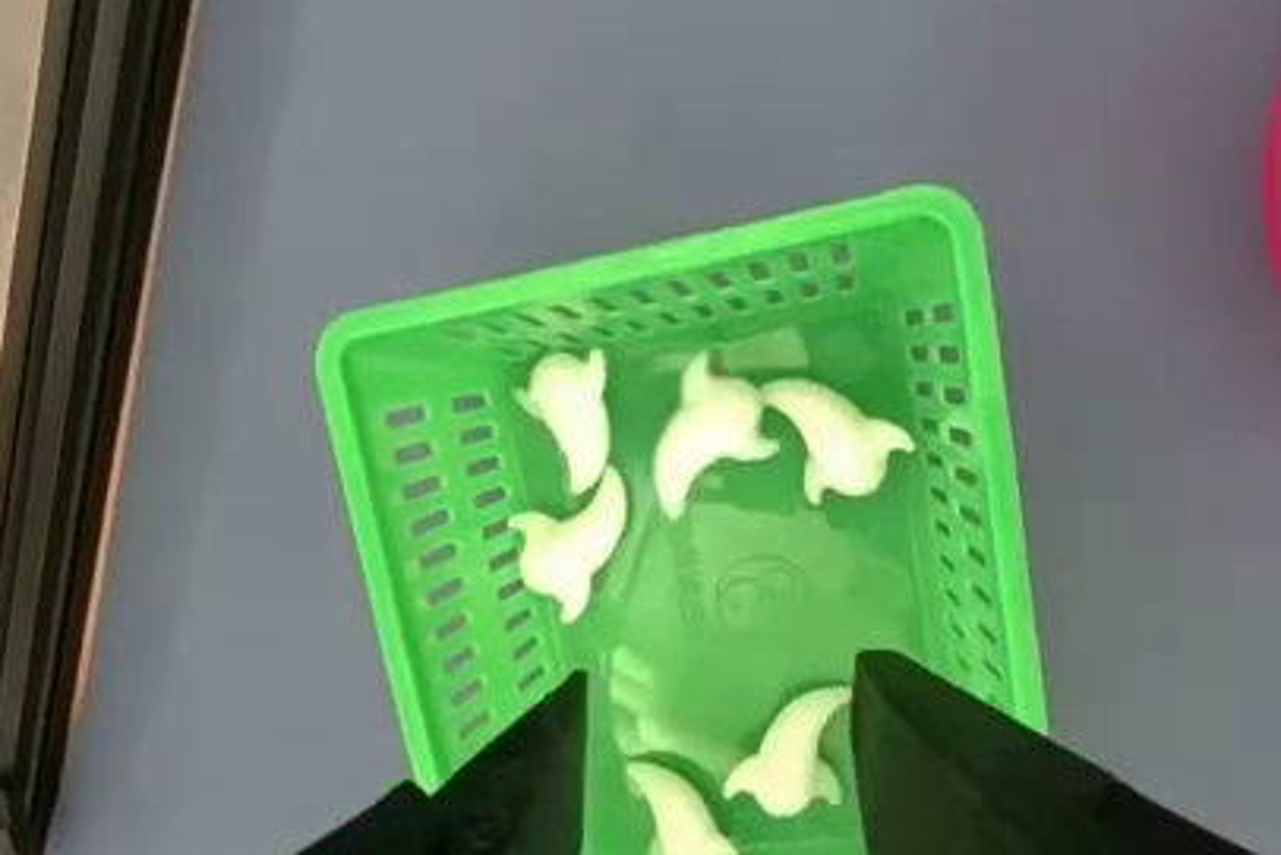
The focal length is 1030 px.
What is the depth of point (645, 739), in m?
0.241
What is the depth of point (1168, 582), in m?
0.211
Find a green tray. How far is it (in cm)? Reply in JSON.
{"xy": [392, 465], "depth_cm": 19.1}
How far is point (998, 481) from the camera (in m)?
0.158
